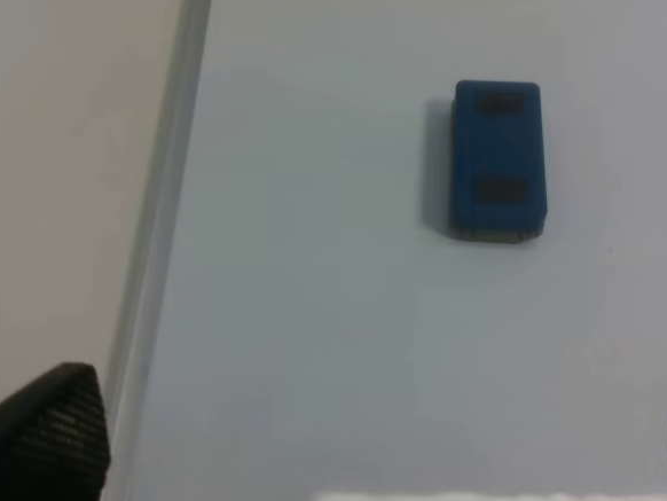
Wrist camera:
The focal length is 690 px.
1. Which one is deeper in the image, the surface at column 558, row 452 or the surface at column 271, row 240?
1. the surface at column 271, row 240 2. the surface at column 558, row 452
1.
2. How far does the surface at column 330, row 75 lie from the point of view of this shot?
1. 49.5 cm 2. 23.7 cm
1.
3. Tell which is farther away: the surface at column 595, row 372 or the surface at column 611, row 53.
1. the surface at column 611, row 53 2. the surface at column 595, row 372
1.
